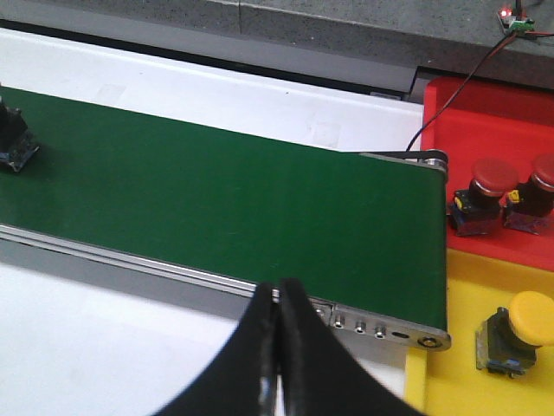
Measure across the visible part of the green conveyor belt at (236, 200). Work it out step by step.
True span ≈ 35.0 cm
Edge pixels: (37, 152), (444, 250)
Span in pixels = √((444 − 37)² + (250 − 152)²) = 419 px
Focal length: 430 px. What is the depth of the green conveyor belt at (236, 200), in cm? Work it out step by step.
Depth = focal length × true span / span in pixels = 430 × 35.0 / 419 = 35.9 cm
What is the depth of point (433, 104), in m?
0.491
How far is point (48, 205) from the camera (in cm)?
34.1
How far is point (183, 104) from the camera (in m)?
0.532
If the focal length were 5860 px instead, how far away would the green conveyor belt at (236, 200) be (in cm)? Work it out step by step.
Depth = focal length × true span / span in pixels = 5860 × 35.0 / 419 = 489.5 cm
